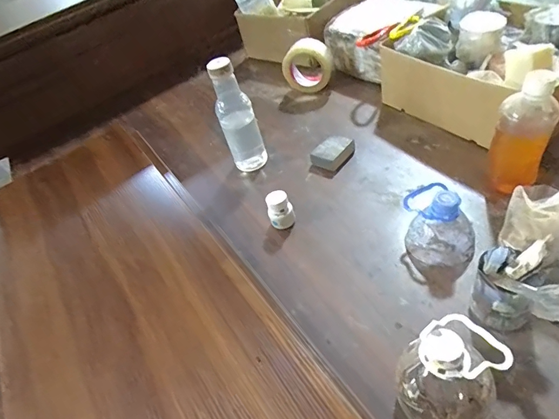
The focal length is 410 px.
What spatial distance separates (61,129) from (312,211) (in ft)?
2.715

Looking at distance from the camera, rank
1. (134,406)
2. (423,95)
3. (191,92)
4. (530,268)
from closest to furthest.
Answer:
(530,268) < (134,406) < (423,95) < (191,92)

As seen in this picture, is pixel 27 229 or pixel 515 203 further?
pixel 27 229

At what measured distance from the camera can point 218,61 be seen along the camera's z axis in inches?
25.28

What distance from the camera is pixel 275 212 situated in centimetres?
62.7

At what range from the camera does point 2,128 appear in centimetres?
99.2

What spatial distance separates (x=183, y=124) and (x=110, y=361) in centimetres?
64.9

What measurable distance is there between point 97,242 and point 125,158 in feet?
1.132

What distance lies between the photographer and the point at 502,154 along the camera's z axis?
541mm

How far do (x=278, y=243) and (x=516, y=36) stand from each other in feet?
1.841

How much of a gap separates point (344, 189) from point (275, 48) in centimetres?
50.1

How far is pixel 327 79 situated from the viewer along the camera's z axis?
86.1 centimetres

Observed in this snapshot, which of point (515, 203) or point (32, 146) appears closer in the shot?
point (515, 203)

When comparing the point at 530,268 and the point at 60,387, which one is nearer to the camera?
the point at 530,268

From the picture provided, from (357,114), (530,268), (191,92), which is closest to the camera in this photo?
(530,268)

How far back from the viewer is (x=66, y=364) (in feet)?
1.789

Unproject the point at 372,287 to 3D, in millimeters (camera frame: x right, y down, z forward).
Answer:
(125, 105, 545)

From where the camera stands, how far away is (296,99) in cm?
90.7

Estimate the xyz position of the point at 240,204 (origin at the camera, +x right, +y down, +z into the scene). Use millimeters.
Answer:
(-68, -9, 705)

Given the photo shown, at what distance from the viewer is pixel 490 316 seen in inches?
17.69

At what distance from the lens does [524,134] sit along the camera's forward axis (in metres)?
0.502

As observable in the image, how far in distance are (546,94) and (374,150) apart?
28.7 cm

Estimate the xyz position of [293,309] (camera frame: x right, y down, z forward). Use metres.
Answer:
(0.019, 0.136, 0.548)
